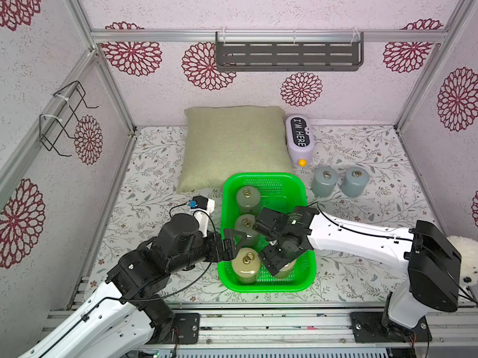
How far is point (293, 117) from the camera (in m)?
1.132
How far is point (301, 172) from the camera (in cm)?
109.0
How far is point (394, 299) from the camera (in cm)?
63.4
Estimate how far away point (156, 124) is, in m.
1.272
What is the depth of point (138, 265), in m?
0.509
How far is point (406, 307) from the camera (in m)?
0.581
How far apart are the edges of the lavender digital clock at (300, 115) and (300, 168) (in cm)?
22.0
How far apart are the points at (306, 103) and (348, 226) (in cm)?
77.3
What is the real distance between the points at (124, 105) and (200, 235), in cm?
77.7
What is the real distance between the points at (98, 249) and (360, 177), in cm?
89.5
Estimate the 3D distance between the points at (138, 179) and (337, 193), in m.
0.746
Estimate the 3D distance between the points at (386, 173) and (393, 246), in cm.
68.6
